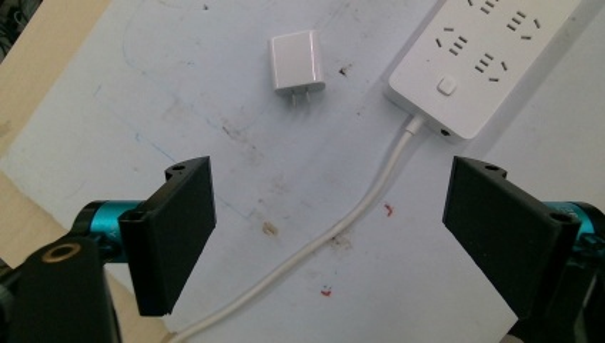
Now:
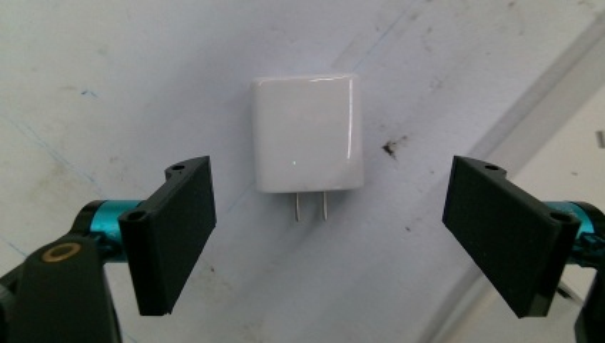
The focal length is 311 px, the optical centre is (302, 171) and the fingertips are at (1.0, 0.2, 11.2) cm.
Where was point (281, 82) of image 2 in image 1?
[281, 38]
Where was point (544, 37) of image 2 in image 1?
[417, 5]
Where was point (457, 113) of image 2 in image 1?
[376, 49]
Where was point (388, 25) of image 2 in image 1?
[335, 11]
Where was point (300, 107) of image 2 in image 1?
[289, 48]
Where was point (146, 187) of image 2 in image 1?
[220, 106]
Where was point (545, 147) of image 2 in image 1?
[411, 50]
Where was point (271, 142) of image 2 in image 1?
[278, 64]
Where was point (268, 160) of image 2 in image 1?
[277, 73]
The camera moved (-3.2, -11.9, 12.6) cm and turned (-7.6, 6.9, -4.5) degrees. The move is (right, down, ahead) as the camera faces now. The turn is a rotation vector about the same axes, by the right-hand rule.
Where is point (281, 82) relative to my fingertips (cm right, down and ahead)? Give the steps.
Match in image 1: (281, 38)
Lens distortion: small
Without the rotation = (281, 38) rotated by (7.6, -6.9, 4.5) degrees = (253, -19)
Disparity in y = -19 - 82 = -101 px
Pixels from centre = -19 - 171 = -190 px
Depth = (focal length * move down - pixels from centre * move ahead) / disparity = (311 * (-11.9) - (-190) * 12.6) / (-101) = (-3700.9 - (-2394)) / (-101) = -1306.9 / (-101) = 12.9 cm
Right of the camera = (x - centre x) * depth / focal length = (281 - 302) * 12.9 / 311 = -0.9 cm
Down from the camera = (y - centre y) * depth / focal length = (82 - 171) * 12.9 / 311 = -3.7 cm
Offset = (right, down, depth) - fingertips = (-0.9, -3.7, 12.9) - (1.0, 0.2, 11.2) = (-1.9, -3.9, 1.7) cm
If I closed now, would that point be between the fingertips? no
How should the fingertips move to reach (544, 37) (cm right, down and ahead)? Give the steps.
Match in image 1: (417, 5)
Lens distortion: small
Without the rotation = (417, 5) rotated by (7.6, -6.9, 4.5) degrees = (398, -35)
Disparity in x = 398 - 544 = -146 px
Pixels from centre = 398 - 302 = 96 px
Depth = (focal length * move right - pixels from centre * move ahead) / disparity = (311 * (-3.2) - 96 * 12.6) / (-146) = (-995.2 - 1209.6) / (-146) = -2204.8 / (-146) = 15.1 cm
Right of the camera ≈ 11.9 cm
Down from the camera ≈ -6.6 cm
Offset = (right, down, depth) - fingertips = (11.9, -6.6, 15.1) - (1.0, 0.2, 11.2) = (10.9, -6.8, 3.9) cm
If I closed now, would that point be between the fingertips? no
